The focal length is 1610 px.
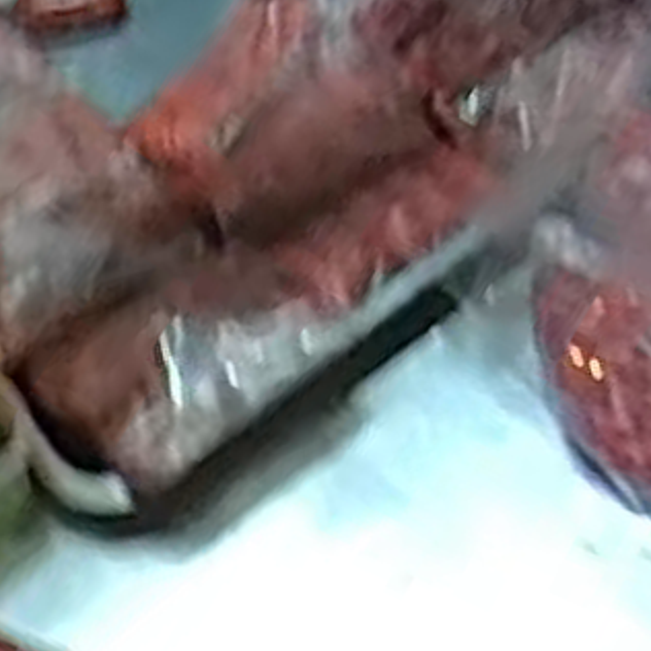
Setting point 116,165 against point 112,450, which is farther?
point 116,165

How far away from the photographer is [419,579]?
2.637 ft

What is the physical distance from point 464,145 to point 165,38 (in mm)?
213

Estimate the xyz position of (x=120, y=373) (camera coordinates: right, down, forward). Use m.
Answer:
(-0.098, 0.023, 0.767)

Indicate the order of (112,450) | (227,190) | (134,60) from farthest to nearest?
(134,60) → (227,190) → (112,450)

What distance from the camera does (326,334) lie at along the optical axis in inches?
30.61

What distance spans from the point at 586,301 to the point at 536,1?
18.0 cm

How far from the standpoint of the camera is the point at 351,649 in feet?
2.615

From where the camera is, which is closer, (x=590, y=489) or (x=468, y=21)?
(x=590, y=489)

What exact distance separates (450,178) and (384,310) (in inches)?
3.58

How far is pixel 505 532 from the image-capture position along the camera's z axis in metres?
0.802

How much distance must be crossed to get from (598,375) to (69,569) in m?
0.280

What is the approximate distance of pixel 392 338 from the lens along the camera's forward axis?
2.692 ft

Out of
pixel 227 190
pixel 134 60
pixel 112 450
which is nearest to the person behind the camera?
pixel 112 450

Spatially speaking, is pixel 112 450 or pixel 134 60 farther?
pixel 134 60

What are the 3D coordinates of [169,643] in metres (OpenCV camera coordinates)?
(-0.077, 0.158, 0.796)

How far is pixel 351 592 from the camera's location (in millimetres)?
806

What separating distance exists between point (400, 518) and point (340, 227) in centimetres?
15.7

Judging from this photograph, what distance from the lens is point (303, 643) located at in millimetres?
799

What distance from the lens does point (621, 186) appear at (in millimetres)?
806

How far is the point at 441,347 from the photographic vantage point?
32.75 inches

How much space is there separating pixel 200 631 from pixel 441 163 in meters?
0.277

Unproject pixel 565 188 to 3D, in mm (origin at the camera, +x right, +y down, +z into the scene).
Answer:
(121, -69, 812)
